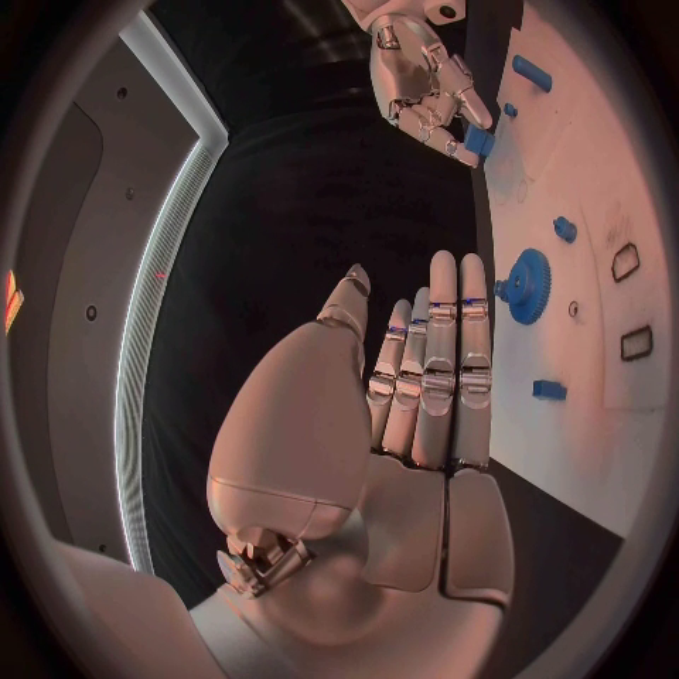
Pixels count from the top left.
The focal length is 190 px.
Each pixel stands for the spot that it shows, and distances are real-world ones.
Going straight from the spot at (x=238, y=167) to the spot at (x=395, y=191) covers 98.0 centimeters.
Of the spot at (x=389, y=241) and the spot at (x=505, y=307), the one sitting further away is the spot at (x=389, y=241).
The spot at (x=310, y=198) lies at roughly 70.6 centimeters from the camera.
